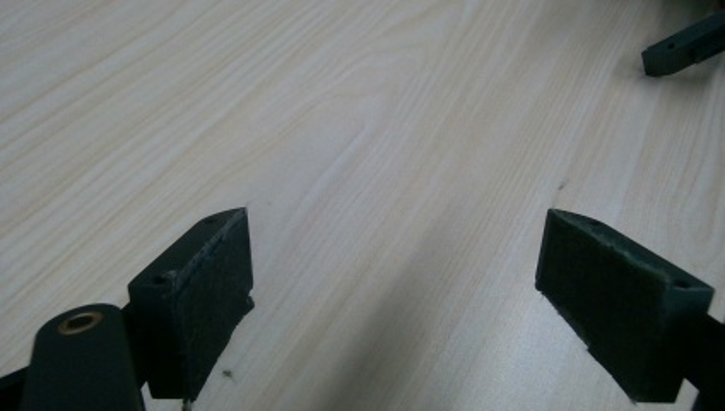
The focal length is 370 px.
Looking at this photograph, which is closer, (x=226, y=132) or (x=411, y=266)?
(x=411, y=266)

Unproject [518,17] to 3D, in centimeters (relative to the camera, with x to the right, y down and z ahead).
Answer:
(9.8, -11.8, 23.2)

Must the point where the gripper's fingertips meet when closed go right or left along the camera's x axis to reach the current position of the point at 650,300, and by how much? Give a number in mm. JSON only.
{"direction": "right", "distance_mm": 41}

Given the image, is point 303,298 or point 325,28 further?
point 325,28

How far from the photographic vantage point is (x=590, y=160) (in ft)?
0.61

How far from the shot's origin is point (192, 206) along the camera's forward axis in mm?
161

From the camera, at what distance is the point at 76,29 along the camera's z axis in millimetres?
205

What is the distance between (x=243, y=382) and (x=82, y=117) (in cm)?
14.8

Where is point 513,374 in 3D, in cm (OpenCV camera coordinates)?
(5.7, 6.3, 13.8)

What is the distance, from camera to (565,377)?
0.14 metres

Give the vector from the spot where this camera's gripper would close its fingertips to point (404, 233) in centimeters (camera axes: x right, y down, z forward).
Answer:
(0.8, 0.5, 4.7)

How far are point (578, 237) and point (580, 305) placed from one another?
1.5 cm

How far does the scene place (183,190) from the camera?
164 mm

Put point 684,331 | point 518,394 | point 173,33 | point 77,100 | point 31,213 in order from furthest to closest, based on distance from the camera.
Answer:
point 173,33 → point 77,100 → point 31,213 → point 518,394 → point 684,331

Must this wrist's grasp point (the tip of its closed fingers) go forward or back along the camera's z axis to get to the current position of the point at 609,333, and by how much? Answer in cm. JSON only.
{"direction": "back", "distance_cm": 4.0}

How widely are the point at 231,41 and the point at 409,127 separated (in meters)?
0.11

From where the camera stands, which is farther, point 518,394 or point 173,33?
point 173,33

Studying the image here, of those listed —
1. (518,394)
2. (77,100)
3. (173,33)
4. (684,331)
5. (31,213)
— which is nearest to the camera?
(684,331)

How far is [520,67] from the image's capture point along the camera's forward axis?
0.694 feet

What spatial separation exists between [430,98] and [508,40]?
7.2 cm

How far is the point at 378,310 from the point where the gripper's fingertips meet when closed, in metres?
0.05

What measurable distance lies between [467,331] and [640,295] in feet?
0.28

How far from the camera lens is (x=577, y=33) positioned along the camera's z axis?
22.9 cm

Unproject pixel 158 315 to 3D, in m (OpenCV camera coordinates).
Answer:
(-0.036, 0.019, 0.064)

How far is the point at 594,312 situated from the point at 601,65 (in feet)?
0.65

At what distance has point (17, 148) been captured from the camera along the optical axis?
6.65 inches

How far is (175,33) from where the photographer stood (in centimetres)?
20.8
